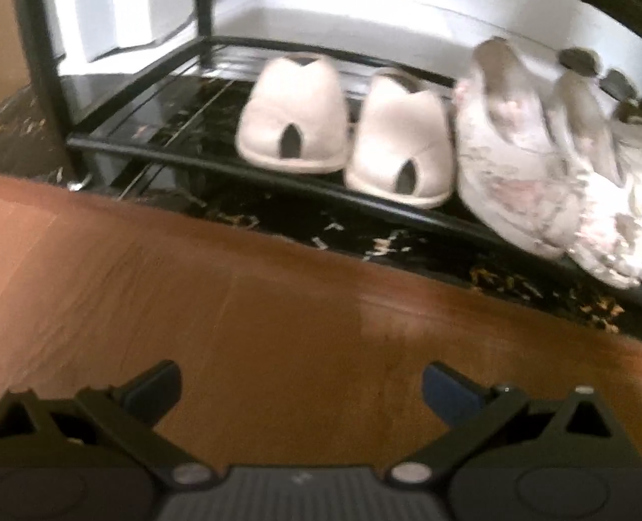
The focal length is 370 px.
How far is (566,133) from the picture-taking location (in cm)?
27.3

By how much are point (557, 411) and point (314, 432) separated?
0.162 m

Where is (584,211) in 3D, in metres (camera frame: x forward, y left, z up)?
(0.239, -0.209, 0.041)

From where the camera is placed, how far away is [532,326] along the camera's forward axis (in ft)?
0.892

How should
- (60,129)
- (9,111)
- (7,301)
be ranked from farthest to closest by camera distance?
(9,111)
(60,129)
(7,301)

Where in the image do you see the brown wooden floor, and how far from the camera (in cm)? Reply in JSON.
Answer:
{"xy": [216, 315], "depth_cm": 24.8}

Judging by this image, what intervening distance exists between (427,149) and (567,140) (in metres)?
0.144

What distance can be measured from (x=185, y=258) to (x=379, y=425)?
0.612 feet

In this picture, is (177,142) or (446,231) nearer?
(446,231)

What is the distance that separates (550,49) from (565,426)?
1644mm

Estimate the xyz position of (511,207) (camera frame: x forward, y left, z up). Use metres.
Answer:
(0.238, -0.136, 0.038)

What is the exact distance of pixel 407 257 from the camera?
11.92 inches

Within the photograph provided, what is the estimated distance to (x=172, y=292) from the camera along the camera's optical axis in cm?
25.5

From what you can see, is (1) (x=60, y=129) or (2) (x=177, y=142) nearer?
(1) (x=60, y=129)

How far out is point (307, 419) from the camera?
0.693 feet

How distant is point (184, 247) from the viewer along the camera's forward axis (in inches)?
11.08

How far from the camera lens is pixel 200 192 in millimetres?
325

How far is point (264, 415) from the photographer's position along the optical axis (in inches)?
8.24

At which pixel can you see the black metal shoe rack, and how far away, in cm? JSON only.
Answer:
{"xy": [206, 169], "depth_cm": 26.9}
